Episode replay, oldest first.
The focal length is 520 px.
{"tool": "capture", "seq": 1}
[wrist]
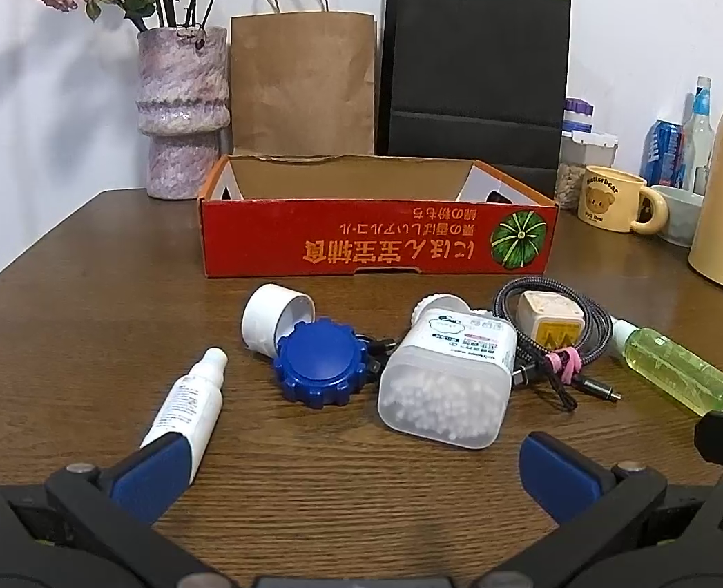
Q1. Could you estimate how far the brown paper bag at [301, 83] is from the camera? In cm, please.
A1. 68 cm.

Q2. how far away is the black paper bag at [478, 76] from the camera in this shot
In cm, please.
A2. 65 cm.

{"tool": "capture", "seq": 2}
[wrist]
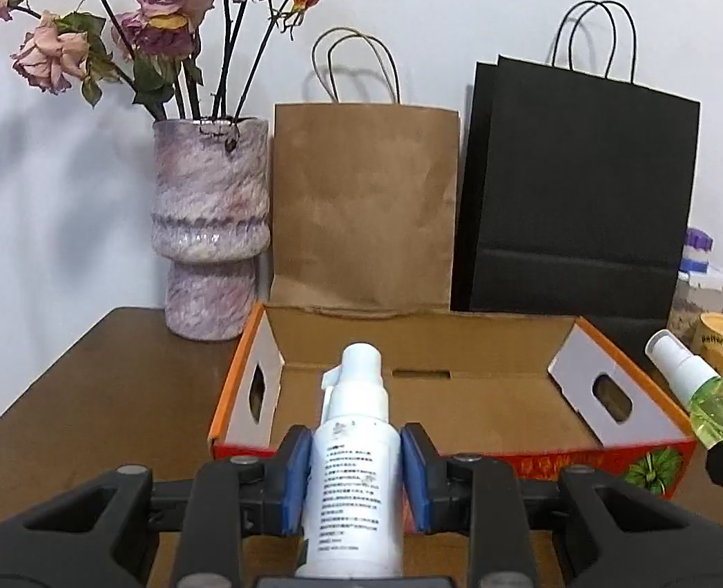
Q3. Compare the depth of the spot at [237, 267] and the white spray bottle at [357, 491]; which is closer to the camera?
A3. The white spray bottle at [357, 491].

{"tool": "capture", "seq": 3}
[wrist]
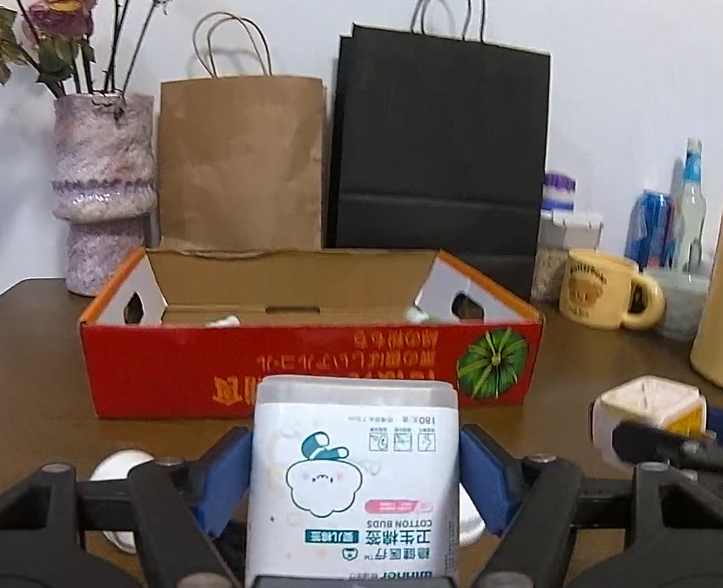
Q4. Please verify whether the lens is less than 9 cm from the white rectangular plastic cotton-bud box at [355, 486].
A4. No.

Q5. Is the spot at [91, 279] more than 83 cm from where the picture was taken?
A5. No.

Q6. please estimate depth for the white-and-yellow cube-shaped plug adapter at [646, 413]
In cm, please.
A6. 20 cm.

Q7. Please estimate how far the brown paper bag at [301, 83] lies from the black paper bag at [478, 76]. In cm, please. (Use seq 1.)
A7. 24 cm.

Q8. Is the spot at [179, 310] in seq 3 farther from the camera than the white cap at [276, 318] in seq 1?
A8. Yes.

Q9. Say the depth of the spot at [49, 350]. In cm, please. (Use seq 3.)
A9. 42 cm.

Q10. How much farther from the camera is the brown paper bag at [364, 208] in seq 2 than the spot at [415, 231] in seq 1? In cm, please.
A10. 10 cm.

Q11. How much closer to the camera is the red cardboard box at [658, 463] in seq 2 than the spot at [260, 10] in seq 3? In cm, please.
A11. 30 cm.

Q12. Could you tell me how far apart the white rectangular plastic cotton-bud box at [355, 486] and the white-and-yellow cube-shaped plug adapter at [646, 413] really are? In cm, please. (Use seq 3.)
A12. 14 cm.

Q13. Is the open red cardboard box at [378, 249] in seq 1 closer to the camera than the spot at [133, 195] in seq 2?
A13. Yes.

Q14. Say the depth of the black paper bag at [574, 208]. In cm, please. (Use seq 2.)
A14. 51 cm.

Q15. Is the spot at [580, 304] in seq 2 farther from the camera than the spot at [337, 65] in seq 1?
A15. No.

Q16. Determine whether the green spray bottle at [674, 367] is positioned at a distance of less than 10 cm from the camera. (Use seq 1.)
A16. No.

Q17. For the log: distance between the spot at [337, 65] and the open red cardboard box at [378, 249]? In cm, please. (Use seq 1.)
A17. 36 cm.

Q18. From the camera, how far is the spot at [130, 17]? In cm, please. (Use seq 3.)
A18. 57 cm.

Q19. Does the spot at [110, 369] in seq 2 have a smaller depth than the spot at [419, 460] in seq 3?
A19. No.

